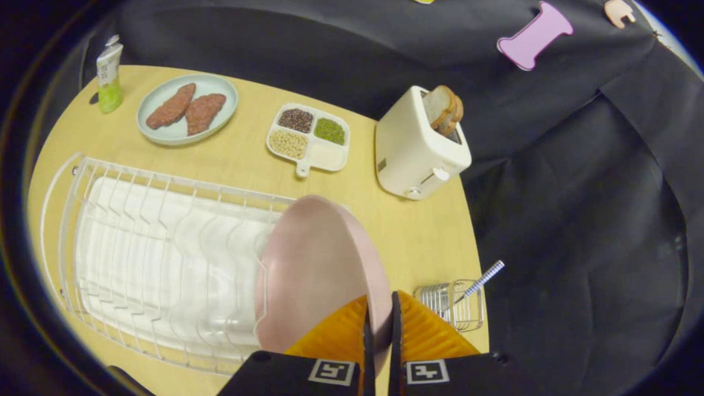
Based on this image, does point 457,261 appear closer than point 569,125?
Yes

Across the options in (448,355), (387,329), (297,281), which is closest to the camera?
(448,355)

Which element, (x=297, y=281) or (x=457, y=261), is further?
(x=457, y=261)

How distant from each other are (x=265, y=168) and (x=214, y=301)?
0.270 metres

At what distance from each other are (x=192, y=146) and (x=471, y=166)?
3.158 ft

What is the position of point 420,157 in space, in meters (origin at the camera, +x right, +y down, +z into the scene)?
(0.118, -0.083, 0.399)

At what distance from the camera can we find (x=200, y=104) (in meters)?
0.388

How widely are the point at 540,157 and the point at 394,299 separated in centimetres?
91.4

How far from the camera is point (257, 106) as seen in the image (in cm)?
47.9

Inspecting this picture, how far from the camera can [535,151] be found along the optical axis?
0.705m

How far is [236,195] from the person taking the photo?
35.3cm

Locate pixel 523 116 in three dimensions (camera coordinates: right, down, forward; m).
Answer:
(0.583, -0.336, 0.628)

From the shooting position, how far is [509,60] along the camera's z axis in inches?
17.72

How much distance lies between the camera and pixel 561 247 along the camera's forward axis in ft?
1.824

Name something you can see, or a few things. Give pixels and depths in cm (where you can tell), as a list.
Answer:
- small wire basket [459,309]
- green tube [109,81]
- divided tray [308,137]: 46.8 cm
- pink plate [315,275]: 21.9 cm
- white dish rack [148,264]
- bench [416,234]: 48.8 cm

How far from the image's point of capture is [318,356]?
7.7 centimetres

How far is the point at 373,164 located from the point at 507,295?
746 mm

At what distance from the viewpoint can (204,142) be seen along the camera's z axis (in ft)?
1.218
